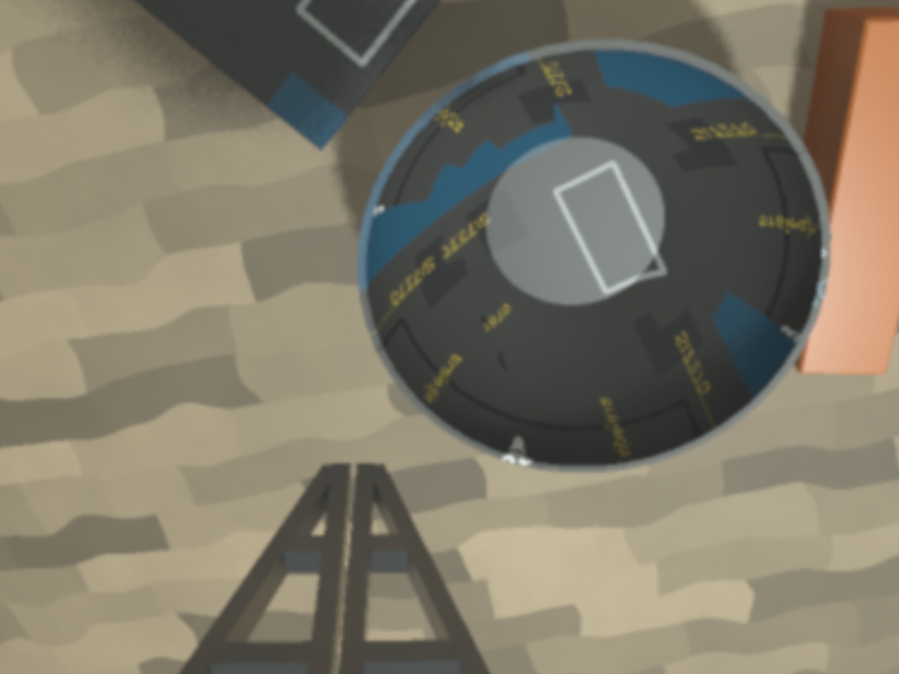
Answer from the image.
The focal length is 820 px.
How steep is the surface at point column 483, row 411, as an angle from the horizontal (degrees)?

64

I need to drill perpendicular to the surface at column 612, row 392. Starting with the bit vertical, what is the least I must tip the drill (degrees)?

53

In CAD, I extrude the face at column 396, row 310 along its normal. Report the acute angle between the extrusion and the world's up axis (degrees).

63

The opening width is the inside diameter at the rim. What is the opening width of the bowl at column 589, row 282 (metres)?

0.115

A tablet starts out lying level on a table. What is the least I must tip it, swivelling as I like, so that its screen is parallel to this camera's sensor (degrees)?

28

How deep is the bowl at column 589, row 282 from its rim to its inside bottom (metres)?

0.044

